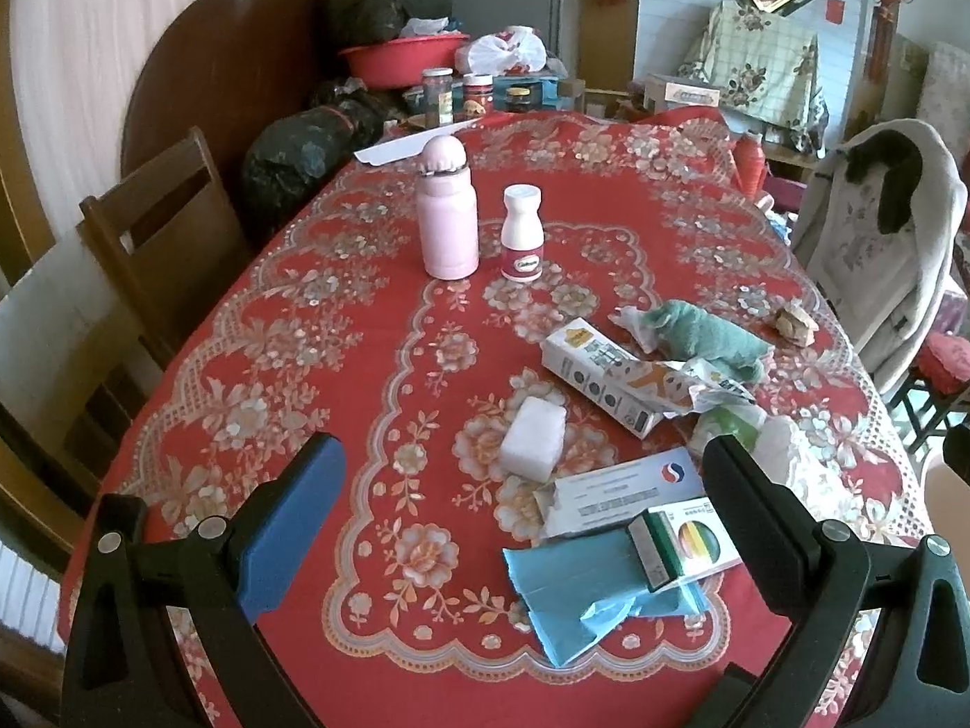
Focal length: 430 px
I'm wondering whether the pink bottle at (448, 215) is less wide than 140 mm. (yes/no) yes
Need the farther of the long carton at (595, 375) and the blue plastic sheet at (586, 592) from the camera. The long carton is further away.
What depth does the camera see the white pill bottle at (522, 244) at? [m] It's about 0.475 m away.
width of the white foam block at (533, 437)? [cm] Around 4.4 cm, I'd say.
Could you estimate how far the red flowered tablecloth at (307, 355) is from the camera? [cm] The camera is 40.7 cm from the red flowered tablecloth at (307, 355).
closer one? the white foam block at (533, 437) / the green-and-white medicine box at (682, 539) The closer one is the green-and-white medicine box.
